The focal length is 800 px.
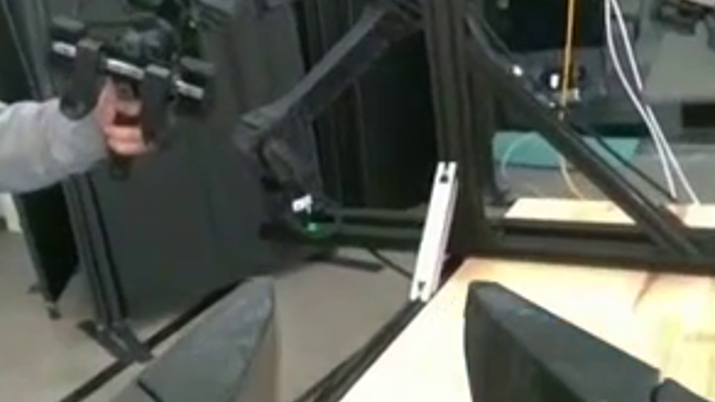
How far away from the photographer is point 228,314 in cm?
9.3

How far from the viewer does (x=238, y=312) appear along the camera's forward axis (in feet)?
0.307

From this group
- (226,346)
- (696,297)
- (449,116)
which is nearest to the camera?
(226,346)

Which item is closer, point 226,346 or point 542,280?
point 226,346

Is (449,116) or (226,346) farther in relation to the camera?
(449,116)

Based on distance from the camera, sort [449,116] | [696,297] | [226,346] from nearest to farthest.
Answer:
1. [226,346]
2. [696,297]
3. [449,116]

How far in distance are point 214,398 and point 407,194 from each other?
3382 millimetres

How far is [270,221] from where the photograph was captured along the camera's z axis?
1.033 m

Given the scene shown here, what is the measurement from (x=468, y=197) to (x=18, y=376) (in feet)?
7.525

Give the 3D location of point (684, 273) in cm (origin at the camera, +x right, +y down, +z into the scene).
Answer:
(31.3, 6.9, 78.8)

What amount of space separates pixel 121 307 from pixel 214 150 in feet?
2.134

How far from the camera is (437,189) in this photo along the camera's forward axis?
85.8 cm

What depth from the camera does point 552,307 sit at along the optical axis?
29.96 inches

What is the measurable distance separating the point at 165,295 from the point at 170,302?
0.036 m

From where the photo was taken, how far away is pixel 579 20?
365.9 centimetres

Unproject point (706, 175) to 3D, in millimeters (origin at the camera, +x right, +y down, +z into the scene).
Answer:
(519, -39, 1218)

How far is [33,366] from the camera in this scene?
2.737m

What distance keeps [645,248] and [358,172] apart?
8.211 feet

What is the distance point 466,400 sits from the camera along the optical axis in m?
0.634

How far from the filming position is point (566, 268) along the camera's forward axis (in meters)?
0.830

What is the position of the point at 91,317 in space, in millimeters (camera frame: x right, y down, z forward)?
(-1016, 443, 2983)

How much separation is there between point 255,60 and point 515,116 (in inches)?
78.55
